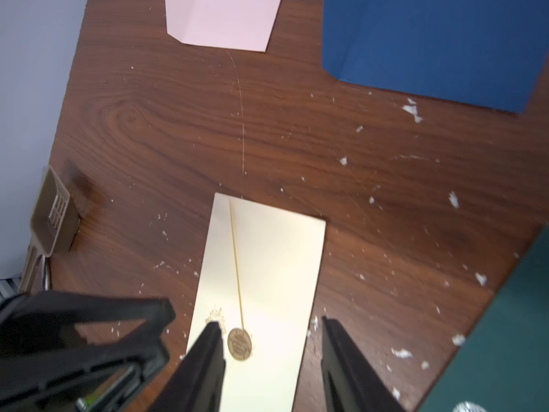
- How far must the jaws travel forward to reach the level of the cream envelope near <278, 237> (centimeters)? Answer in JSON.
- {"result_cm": 11.6}
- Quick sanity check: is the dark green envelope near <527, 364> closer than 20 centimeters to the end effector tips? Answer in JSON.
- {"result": true}
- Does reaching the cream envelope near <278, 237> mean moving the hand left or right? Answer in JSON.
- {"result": "right"}
